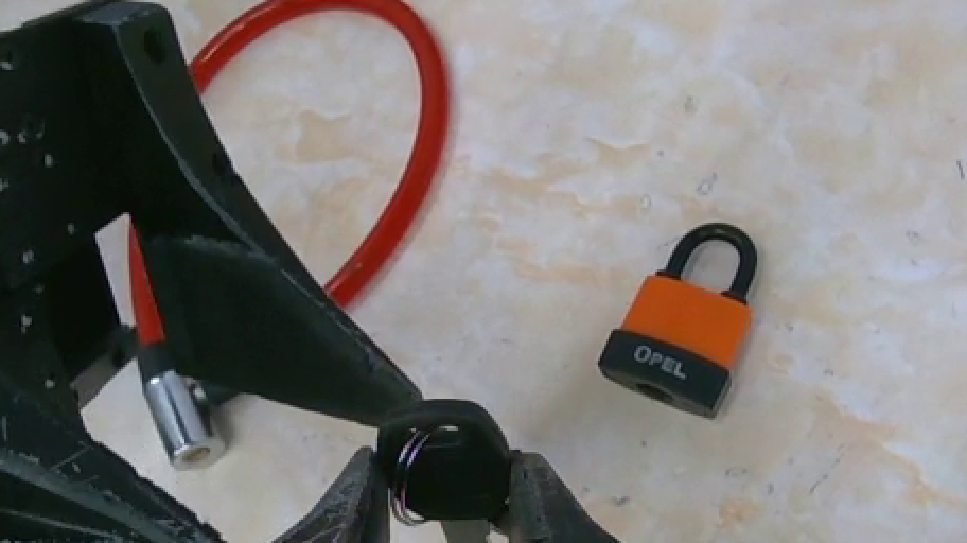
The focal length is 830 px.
Was the camera aimed too far left to have the padlock centred?
Answer: Yes.
If the image centre were the origin and the x-axis pointed right, would the padlock's x value be negative or positive?
Answer: Positive.
If the camera were focused on the padlock, would switching to the key at pixel (442, 448) mean focusing farther away?
Answer: No.
If a point cloud filter discards everything nearer than a cutoff distance, which of the key at pixel (442, 448) or the padlock could survive while the other is cut?
Answer: The padlock.
